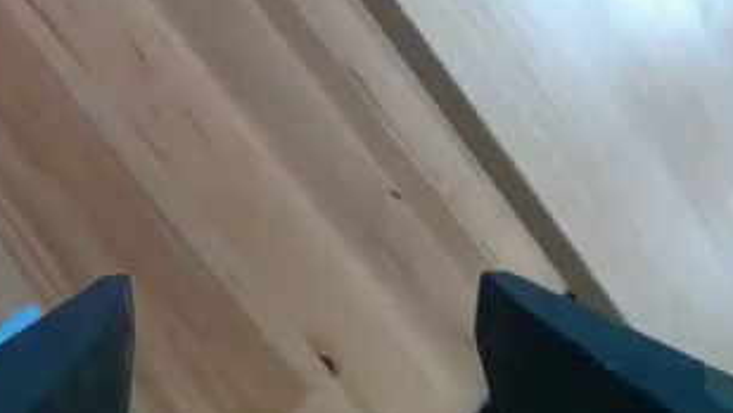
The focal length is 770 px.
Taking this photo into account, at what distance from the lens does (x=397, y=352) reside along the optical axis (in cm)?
37.7

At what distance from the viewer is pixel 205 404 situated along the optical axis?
0.32 m

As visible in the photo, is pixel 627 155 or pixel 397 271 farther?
pixel 397 271

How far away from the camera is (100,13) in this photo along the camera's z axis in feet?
1.04

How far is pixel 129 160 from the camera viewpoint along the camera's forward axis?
314 millimetres

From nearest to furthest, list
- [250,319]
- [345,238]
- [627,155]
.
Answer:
[627,155], [250,319], [345,238]

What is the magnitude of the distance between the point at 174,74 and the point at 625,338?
27.8 centimetres

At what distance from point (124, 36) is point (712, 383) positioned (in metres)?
0.29

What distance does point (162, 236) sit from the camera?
317 mm

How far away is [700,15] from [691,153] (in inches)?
2.17

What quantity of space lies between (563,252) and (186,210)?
0.527 feet

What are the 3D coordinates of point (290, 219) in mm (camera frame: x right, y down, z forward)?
(-36, 6, 354)

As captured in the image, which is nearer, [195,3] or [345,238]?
[195,3]

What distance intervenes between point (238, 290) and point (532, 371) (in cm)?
25.2

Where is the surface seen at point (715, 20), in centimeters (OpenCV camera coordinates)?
(12.5, -6.8, 29.9)

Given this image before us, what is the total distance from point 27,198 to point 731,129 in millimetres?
262

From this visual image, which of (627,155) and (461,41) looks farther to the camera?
(627,155)

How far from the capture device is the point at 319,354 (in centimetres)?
35.2

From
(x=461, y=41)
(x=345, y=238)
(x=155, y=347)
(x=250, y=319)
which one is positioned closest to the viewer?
(x=461, y=41)

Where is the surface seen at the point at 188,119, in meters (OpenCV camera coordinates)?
(-0.080, -0.039, 0.332)

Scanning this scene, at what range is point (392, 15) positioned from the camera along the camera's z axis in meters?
0.22

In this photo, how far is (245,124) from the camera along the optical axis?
13.70 inches

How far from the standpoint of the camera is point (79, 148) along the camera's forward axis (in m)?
0.30
